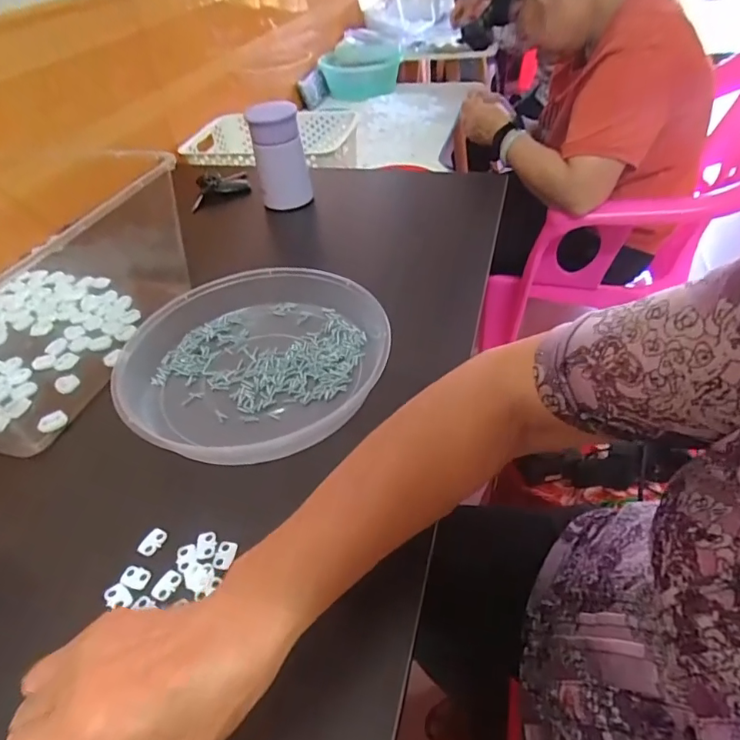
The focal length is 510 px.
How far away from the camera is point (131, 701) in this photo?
0.199m

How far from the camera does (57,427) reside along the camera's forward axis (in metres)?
0.435

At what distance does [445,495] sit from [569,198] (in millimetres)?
836

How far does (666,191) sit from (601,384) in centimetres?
97.2

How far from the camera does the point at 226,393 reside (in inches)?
17.76

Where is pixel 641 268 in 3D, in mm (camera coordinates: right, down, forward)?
(587, -219, 1096)

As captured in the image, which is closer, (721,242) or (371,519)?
(371,519)

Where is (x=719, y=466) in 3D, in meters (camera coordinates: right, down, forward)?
(0.165, 0.046, 0.239)

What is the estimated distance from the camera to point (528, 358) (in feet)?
0.969

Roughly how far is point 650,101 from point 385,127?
0.620m

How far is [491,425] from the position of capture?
0.965 ft

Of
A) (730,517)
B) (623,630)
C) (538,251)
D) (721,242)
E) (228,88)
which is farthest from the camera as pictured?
(228,88)

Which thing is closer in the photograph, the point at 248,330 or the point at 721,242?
the point at 248,330

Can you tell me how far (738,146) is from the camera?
1105mm

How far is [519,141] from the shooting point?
1005 mm

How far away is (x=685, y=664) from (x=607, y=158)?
842 millimetres

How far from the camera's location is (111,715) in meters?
0.195

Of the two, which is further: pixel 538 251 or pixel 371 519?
pixel 538 251

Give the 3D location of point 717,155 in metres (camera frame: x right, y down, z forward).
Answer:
(0.780, -0.481, 1.137)

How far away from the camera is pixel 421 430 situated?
11.61 inches

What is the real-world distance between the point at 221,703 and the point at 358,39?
1.990 meters

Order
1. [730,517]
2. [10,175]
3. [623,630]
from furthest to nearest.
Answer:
[10,175] → [623,630] → [730,517]

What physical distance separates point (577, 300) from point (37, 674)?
1124 mm
